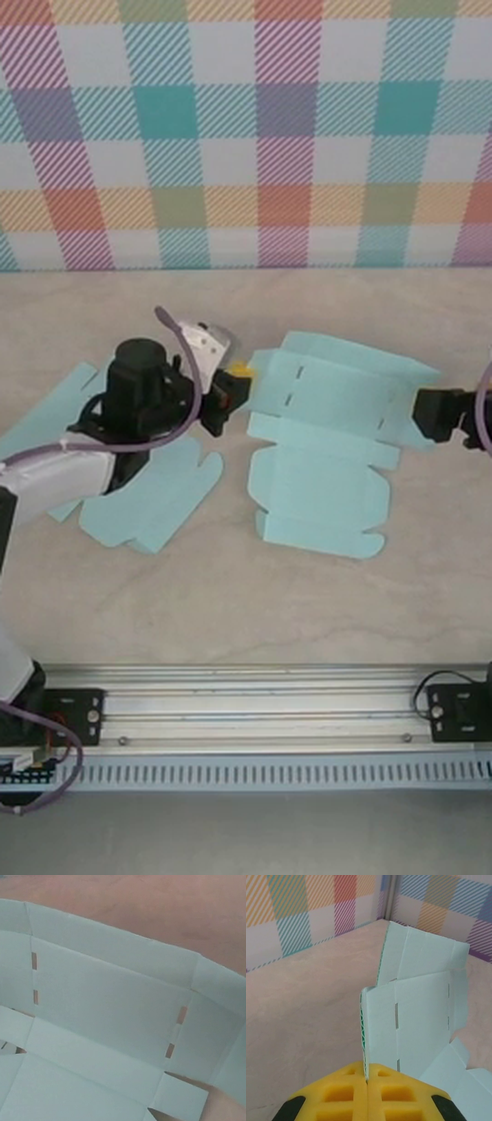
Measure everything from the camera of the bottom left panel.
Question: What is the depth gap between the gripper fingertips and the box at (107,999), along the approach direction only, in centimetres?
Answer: 15.4

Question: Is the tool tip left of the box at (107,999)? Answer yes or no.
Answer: No.

